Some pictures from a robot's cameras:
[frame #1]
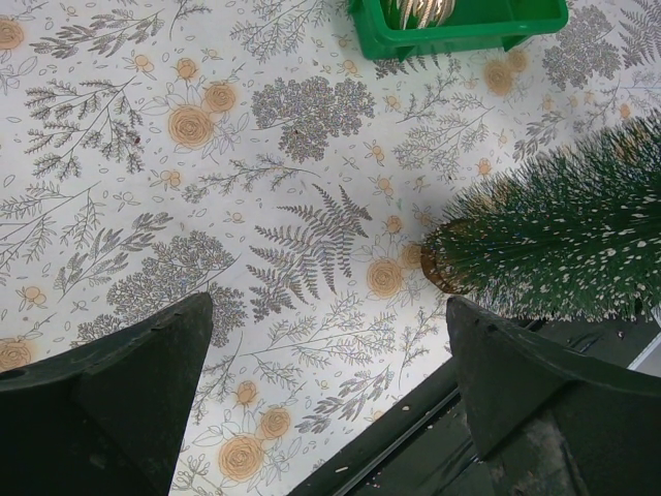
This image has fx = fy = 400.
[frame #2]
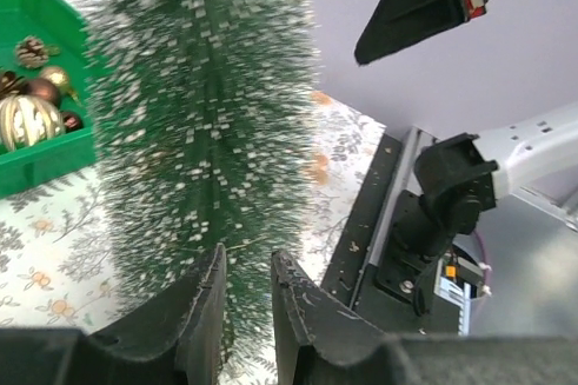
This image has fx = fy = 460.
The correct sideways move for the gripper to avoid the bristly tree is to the right.
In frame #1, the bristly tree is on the right.
